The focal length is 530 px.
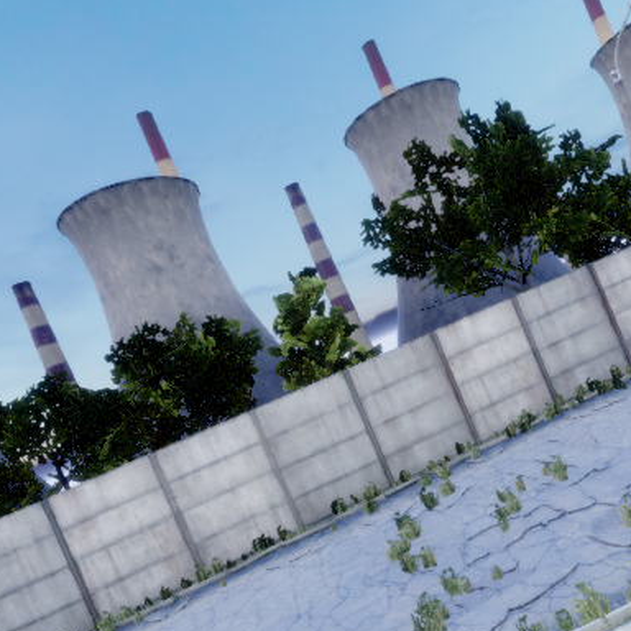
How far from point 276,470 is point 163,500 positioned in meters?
3.15

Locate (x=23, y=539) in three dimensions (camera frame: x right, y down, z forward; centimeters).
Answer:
(-757, 601, 1465)

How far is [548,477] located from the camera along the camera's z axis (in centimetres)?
1045

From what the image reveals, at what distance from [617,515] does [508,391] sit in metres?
8.10

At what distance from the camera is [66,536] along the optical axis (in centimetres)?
1469

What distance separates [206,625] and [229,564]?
2876 millimetres

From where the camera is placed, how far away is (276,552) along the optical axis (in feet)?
44.8

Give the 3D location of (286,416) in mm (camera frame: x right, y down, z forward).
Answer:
(-742, 2971, 15148)

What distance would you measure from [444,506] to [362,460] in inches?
159

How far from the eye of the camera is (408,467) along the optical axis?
1522 centimetres

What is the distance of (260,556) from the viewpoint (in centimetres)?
1399

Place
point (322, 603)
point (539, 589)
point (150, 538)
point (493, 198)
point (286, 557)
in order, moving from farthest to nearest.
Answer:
point (493, 198), point (150, 538), point (286, 557), point (322, 603), point (539, 589)

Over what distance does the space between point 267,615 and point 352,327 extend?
12.3 metres

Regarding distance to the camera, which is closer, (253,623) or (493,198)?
(253,623)

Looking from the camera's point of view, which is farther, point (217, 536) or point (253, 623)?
point (217, 536)

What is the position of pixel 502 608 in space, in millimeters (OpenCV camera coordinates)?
(2613, 4124, 6804)

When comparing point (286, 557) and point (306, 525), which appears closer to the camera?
point (286, 557)

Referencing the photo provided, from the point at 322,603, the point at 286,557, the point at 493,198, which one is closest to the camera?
the point at 322,603

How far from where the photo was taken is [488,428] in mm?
15454

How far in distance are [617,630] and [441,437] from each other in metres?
9.95

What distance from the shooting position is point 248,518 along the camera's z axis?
48.9 feet

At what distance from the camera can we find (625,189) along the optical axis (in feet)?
71.4

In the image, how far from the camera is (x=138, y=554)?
48.2 ft
